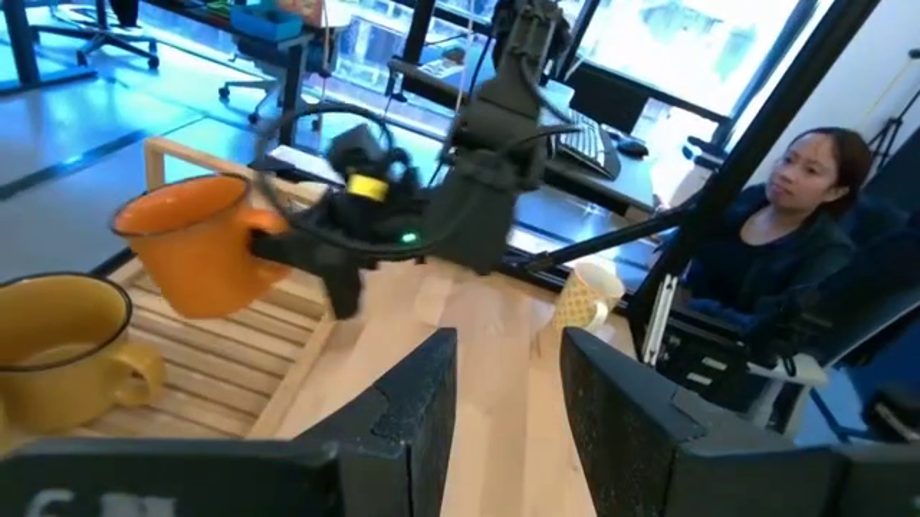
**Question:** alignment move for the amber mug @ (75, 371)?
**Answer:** 32.2 cm to the left, 15.1 cm down

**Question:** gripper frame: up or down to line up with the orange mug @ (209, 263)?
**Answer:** down

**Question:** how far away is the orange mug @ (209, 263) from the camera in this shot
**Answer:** approx. 38.3 cm

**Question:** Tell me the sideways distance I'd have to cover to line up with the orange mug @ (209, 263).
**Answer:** 22.2 cm to the left

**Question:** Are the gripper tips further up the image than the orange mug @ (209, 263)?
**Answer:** no

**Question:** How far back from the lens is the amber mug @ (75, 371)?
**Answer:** approx. 36.8 cm

